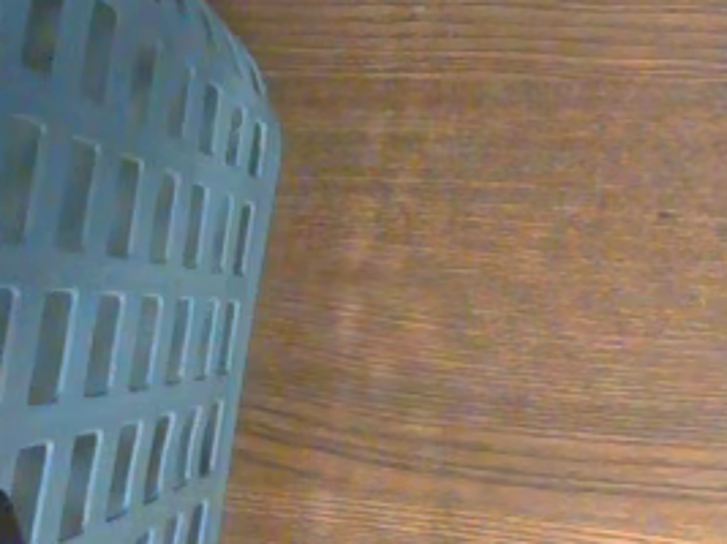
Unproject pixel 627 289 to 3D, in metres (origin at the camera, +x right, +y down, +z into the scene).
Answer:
(0.104, 0.007, 0.339)

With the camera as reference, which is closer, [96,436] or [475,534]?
[96,436]

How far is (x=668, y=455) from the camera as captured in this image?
0.330m

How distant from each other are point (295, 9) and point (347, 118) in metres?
0.057

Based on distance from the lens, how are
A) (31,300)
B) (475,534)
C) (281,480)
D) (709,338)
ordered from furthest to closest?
(281,480), (475,534), (709,338), (31,300)

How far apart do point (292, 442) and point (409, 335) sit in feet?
0.217

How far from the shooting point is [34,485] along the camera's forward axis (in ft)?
0.733

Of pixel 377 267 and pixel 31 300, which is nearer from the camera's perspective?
pixel 31 300

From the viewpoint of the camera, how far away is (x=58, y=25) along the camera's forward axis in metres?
0.209

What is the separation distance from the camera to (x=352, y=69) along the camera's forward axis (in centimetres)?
38.3

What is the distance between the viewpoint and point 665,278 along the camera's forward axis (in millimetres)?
335

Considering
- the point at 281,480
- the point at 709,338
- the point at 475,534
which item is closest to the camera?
the point at 709,338

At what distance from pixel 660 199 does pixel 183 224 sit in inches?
7.10

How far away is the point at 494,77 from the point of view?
363mm

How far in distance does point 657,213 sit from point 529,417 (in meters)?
0.095

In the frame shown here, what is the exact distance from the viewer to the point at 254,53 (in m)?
0.398

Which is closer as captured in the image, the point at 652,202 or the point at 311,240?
the point at 652,202

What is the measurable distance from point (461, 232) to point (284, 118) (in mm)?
95

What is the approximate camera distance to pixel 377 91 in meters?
0.378

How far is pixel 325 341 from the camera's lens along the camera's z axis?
376mm

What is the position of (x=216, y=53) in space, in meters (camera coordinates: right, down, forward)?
(-0.049, -0.074, 0.301)

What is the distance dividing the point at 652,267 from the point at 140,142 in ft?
0.645

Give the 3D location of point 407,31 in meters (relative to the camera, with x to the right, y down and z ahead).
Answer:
(0.019, -0.104, 0.377)
